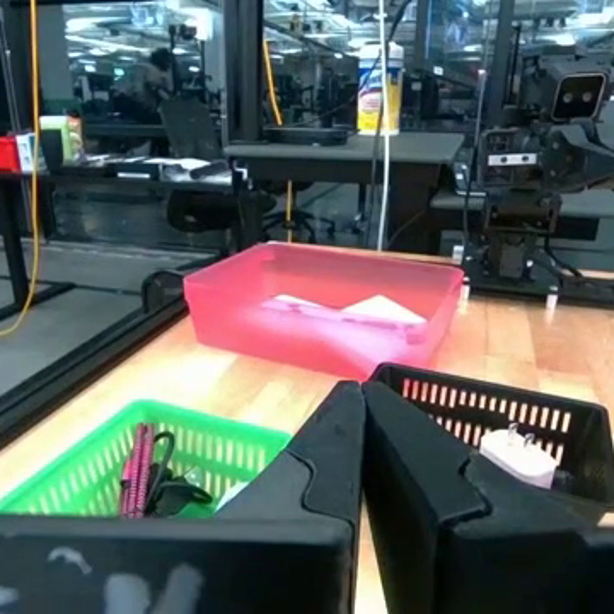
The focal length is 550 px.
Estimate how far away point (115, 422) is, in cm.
33.6
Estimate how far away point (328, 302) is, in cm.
67.7
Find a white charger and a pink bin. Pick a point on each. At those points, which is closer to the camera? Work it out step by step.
White charger: at (507, 449), depth ≈ 33.0 cm
Pink bin: at (253, 316), depth ≈ 52.8 cm
Compare the depths: 33.0 < 52.8
Closer to the camera: white charger
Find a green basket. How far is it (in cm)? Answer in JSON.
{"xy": [227, 449], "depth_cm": 33.8}
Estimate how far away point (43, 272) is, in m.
3.58
